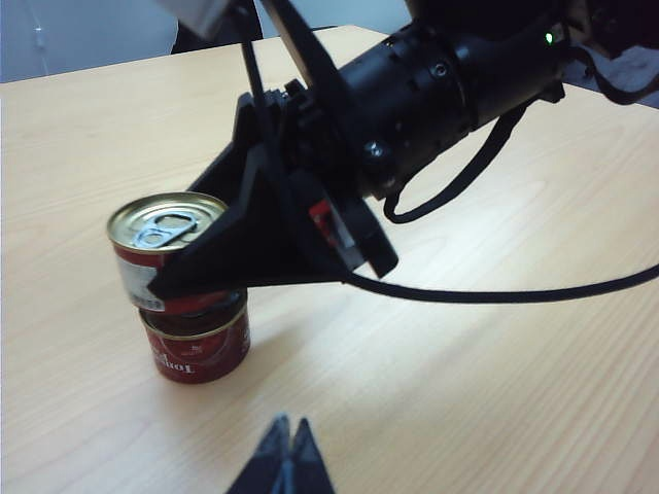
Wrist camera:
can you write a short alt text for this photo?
a black robot gripper holds a small red can above another one on a light wooden table.
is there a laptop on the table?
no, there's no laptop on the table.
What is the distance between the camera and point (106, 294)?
0.303 m
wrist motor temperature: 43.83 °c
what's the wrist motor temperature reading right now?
the wrist motor temperature reads 43.83 °c.
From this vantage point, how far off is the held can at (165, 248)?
0.200 m
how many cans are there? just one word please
two
